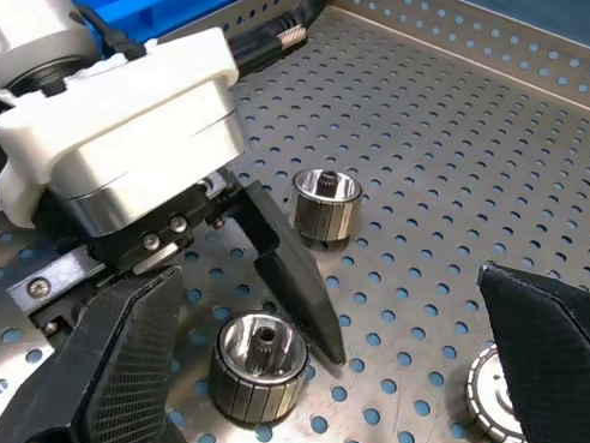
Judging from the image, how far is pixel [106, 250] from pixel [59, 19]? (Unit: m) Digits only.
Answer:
0.072
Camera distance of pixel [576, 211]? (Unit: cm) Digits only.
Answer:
28.9
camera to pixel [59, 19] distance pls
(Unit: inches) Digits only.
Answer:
5.5
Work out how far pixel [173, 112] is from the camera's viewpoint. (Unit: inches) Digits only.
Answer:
4.0
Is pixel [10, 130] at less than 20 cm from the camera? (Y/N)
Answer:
Y.
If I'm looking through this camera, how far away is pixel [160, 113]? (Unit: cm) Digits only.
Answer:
10.0
